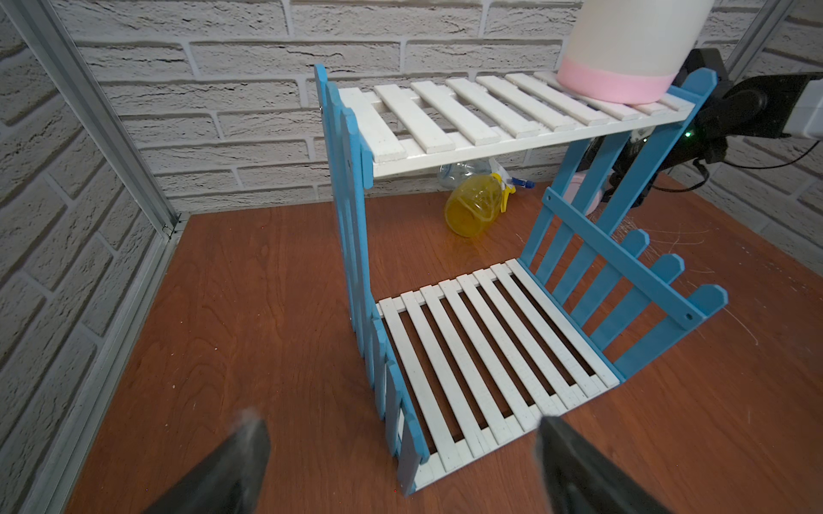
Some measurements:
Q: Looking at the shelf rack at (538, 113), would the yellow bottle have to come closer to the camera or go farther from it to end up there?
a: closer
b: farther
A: a
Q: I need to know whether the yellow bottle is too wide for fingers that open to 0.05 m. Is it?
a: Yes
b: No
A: a
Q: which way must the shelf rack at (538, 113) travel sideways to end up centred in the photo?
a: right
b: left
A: b
